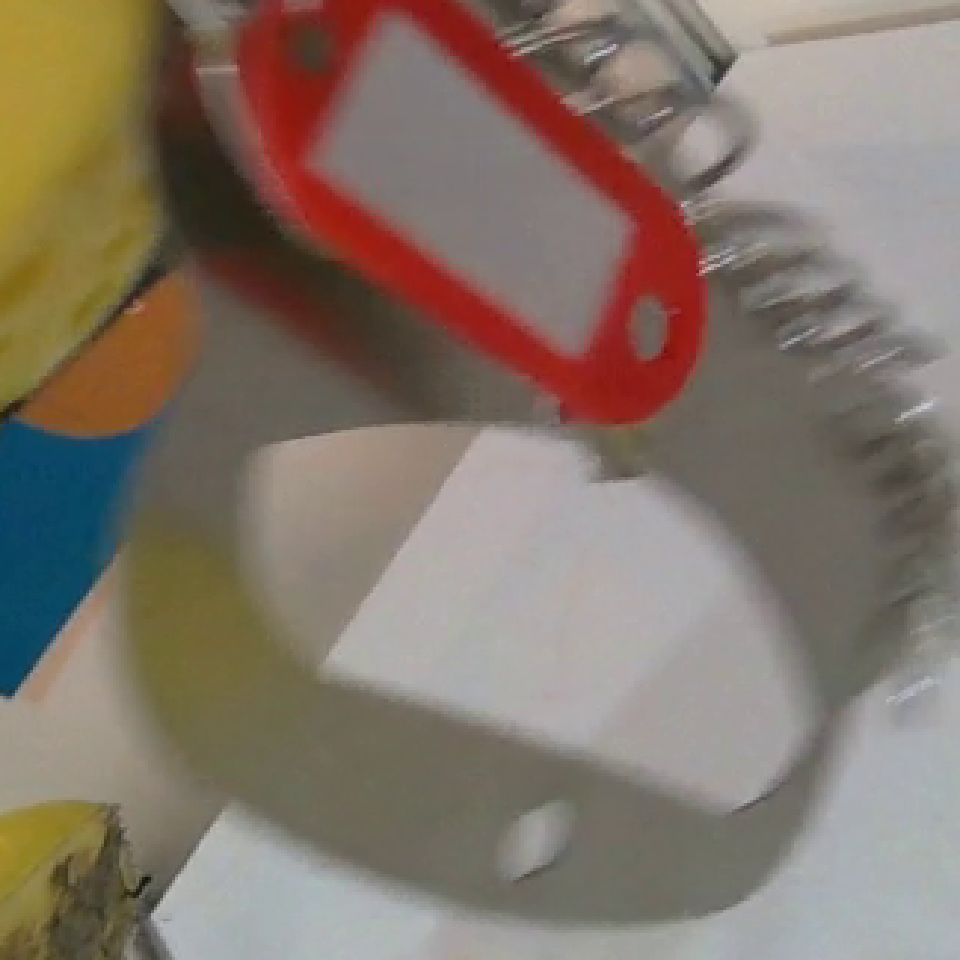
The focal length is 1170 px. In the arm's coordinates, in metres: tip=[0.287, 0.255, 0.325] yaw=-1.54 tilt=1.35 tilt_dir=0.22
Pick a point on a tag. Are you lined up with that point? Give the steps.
Tag: pixel (419, 152)
Where the gripper would land if lowered vertically: below the picture
Error right in the picture ≈ 0.021 m
Error up in the picture ≈ 0.031 m
Picture right, in the arm's axes = (cos(yaw), sin(yaw)) = (cos(-1.54), sin(-1.54)) = (0.031, -1.000)
Picture up, in the arm's axes = (-sin(yaw), cos(yaw)) = (1.000, 0.031)
Move = error right × picture right + error up × picture up = 0.021 × (0.031, -1.000) + 0.031 × (1.000, 0.031) = (0.032, -0.020) m
New position = tip + move = (0.287, 0.255) + (0.032, -0.020) = (0.319, 0.235) m
Distance to move = √(0.032² + (-0.020)²) = 0.038 m
Lined up (within 0.02 m)? 0.038 ≥ 0.02, so no
